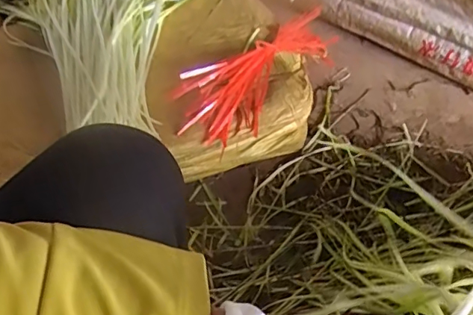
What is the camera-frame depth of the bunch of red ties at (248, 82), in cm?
80.0
